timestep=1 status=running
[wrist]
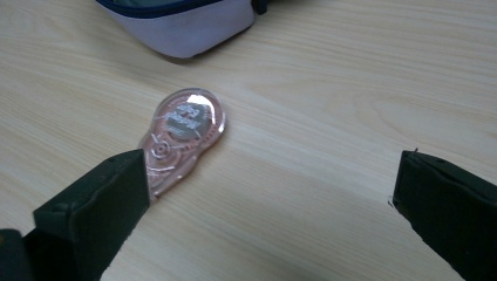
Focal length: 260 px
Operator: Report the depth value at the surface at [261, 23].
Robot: Approx. 0.235 meters
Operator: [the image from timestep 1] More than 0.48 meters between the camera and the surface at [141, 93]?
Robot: No
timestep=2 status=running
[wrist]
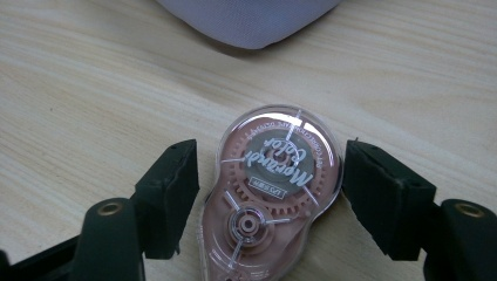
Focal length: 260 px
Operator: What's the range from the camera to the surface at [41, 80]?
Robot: Approx. 0.143 meters
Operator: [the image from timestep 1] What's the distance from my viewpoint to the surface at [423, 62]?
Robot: Approx. 0.190 meters
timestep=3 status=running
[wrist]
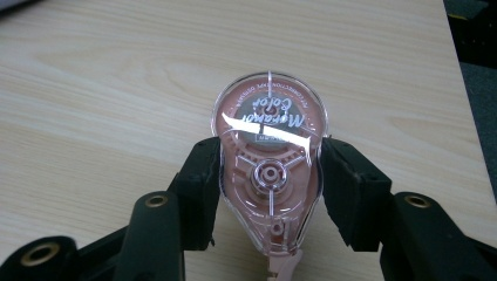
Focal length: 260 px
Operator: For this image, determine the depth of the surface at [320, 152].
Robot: Approx. 0.090 meters
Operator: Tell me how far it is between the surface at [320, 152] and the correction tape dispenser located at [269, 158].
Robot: Approx. 0.019 meters
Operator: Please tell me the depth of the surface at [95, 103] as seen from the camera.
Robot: Approx. 0.161 meters
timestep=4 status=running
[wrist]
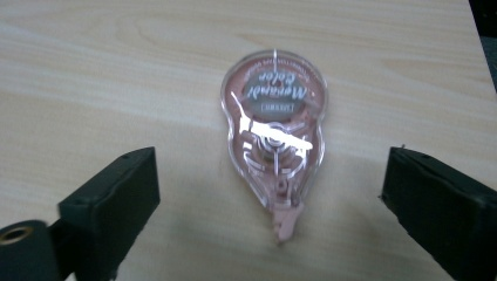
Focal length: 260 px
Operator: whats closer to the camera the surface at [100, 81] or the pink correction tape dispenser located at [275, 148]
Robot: The pink correction tape dispenser located at [275, 148]
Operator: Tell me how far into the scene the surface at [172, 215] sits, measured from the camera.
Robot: Approx. 0.108 meters
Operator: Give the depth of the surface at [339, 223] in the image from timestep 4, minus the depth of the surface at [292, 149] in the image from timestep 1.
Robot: -0.062 meters
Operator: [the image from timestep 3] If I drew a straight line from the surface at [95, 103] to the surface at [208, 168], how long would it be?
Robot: Approx. 0.126 meters
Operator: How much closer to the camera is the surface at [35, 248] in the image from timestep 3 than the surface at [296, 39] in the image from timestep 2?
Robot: 0.094 meters
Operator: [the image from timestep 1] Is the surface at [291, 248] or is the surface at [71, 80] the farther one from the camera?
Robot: The surface at [71, 80]
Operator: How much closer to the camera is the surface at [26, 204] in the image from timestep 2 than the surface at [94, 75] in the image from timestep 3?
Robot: 0.059 meters
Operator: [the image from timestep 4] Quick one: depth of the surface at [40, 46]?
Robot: Approx. 0.158 meters
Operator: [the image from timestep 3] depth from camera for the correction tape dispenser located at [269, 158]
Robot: Approx. 0.085 meters
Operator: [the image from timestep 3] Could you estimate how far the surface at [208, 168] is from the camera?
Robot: Approx. 0.074 meters
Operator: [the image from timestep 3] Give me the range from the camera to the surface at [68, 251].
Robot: Approx. 0.053 meters
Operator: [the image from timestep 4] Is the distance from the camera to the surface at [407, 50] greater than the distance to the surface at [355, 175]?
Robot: Yes
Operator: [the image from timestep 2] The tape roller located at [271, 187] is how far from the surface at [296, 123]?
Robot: Approx. 0.031 meters
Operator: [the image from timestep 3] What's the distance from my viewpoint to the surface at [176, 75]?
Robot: Approx. 0.176 meters
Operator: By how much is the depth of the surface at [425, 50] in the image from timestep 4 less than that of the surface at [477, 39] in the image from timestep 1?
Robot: 0.044 meters
